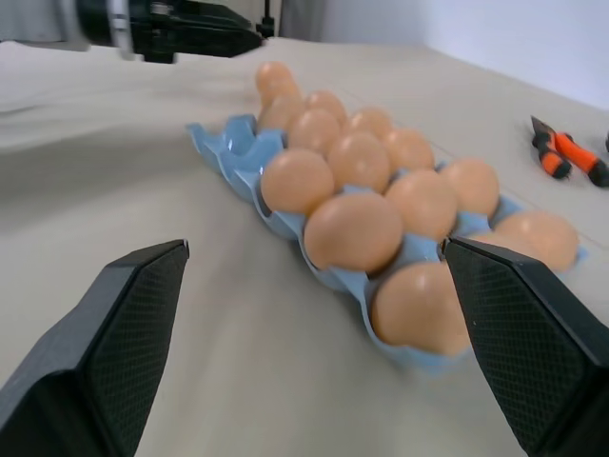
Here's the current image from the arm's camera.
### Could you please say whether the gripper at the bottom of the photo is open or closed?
It is open.

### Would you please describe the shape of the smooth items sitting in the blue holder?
They are rounded ovals.

### How far back from the lens is the carton at (228, 158), in inches?
10.0in

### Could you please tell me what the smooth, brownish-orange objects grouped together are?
Eggs

